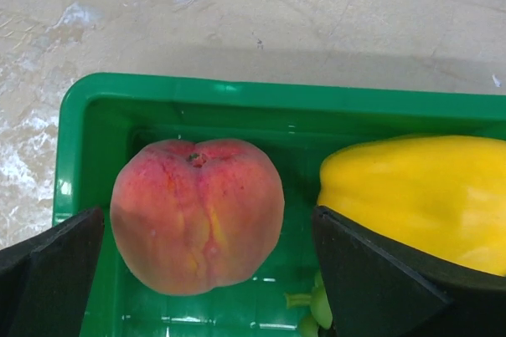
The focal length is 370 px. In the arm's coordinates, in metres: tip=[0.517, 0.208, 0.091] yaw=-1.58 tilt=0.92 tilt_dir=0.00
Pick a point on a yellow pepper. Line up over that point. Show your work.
Yellow pepper: at (452, 193)
Spot straight below the gripper: (207, 216)
Error right in the image ≈ 0.102 m
Error up in the image ≈ 0.009 m
Image right, in the arm's axes = (cos(yaw), sin(yaw)) = (cos(-1.58), sin(-1.58)) = (-0.009, -1.000)
Image up, in the arm's axes = (-sin(yaw), cos(yaw)) = (1.000, -0.009)
Move = error right × image right + error up × image up = 0.102 × (-0.009, -1.000) + 0.009 × (1.000, -0.009) = (0.008, -0.102) m
Goal = tip + move = (0.517, 0.208) + (0.008, -0.102) = (0.525, 0.106) m
Length of the move = √(0.008² + (-0.102)²) = 0.102 m
Lined up before moving (within 0.02 m)? 0.102 ≥ 0.02, so no
